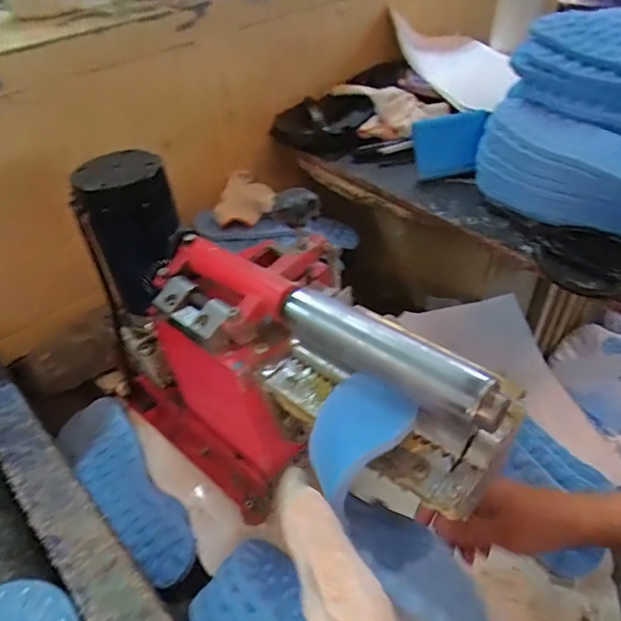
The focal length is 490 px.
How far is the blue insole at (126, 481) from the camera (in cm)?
54.0
